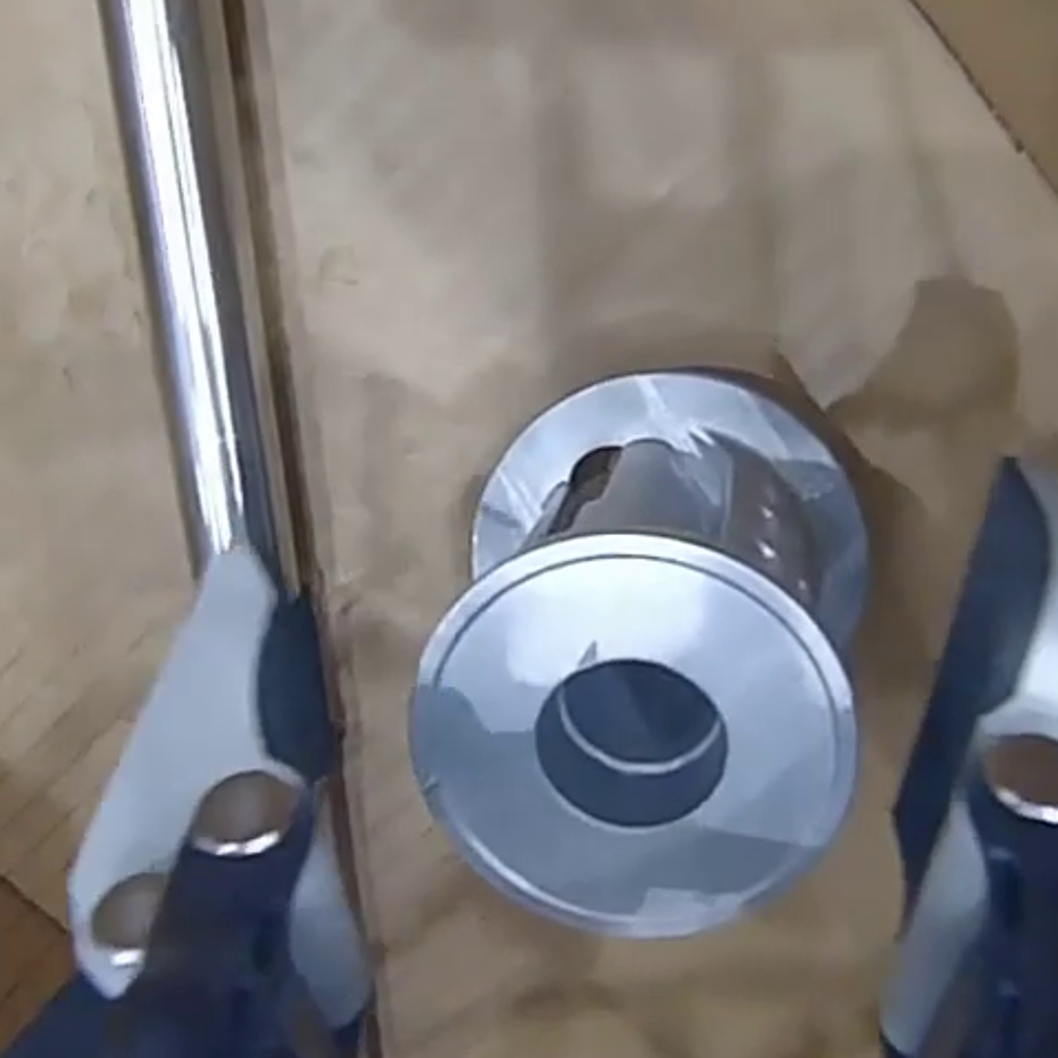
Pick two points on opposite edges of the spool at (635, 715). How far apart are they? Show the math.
Physical size ≈ 7.5 cm
Edges: (625, 935), (651, 372)
Size in the image = √((651 − 625)² + (935 − 372)²) = 564 px
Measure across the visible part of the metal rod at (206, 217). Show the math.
Physical size ≈ 1.6 cm
Edges: (137, 228), (259, 209)
Size in the image = √((259 − 137)² + (228 − 209)²) = 123 px
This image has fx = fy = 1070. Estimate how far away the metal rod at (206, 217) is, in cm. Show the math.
Depth = focal length × physical size / size in the image = 1070 × 1.6 / 123 = 13.9 cm
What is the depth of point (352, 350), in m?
0.165
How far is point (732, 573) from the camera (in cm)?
10.2
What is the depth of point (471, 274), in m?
0.160
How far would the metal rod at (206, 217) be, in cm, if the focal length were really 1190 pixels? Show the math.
Depth = focal length × physical size / size in the image = 1190 × 1.6 / 123 = 15.5 cm
